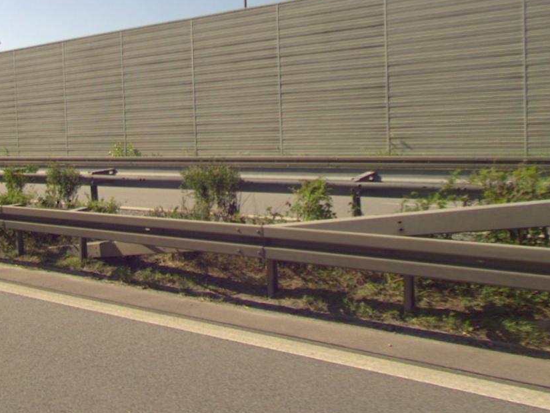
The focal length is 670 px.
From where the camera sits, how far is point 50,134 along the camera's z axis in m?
31.8

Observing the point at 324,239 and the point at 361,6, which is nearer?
the point at 324,239

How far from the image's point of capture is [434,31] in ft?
71.9

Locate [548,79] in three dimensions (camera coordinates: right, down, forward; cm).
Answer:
(757, -358, 2063)

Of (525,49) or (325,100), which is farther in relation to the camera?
(325,100)

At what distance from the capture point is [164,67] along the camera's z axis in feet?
90.2

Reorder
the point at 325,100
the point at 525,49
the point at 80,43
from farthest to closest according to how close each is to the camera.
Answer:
1. the point at 80,43
2. the point at 325,100
3. the point at 525,49

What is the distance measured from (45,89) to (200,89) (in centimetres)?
984

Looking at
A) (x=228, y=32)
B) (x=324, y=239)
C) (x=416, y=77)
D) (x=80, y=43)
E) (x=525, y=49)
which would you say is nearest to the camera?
(x=324, y=239)

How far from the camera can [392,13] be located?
73.8 ft

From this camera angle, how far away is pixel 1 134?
112ft

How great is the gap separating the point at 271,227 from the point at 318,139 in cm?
1720

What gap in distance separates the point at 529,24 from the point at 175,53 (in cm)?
1304

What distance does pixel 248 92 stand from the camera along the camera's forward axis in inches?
1007

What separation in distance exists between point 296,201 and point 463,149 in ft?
51.1

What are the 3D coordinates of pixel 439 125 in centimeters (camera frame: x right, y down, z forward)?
(503, -254, 2226)

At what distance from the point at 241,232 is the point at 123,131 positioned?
78.5 ft

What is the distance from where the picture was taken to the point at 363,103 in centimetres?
2332

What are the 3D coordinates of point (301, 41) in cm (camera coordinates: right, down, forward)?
(91, -573, 2415)

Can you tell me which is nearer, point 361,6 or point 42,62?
point 361,6

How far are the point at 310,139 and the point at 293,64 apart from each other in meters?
2.72

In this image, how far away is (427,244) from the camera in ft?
18.0

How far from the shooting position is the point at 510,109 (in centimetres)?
2125
